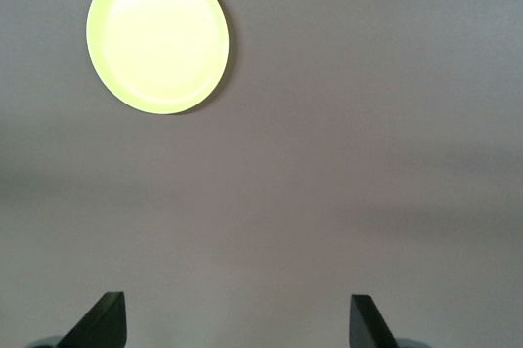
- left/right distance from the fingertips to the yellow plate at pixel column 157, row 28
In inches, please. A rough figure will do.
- 5 in left, roughly.
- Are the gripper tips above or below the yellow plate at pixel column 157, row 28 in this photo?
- The gripper tips appear below the yellow plate at pixel column 157, row 28 in the photo.
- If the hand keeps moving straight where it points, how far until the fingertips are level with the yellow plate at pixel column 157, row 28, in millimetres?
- 351 mm.
